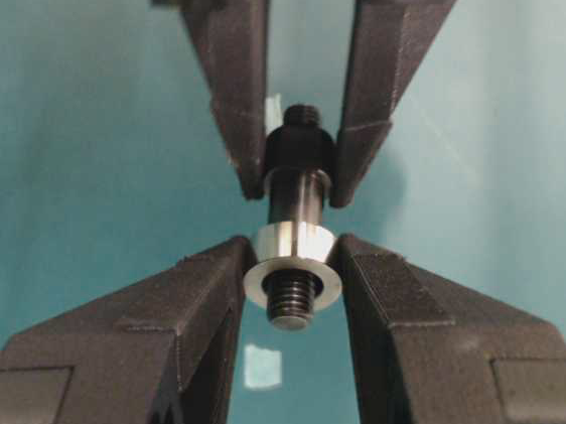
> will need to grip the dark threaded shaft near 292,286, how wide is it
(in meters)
0.01 meters
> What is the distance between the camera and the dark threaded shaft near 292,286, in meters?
0.14 meters
